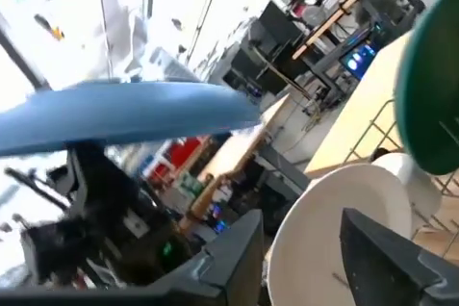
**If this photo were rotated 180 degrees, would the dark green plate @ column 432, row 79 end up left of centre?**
yes

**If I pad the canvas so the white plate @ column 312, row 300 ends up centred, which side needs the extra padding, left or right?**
right

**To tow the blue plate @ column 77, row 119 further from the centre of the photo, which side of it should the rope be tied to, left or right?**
left

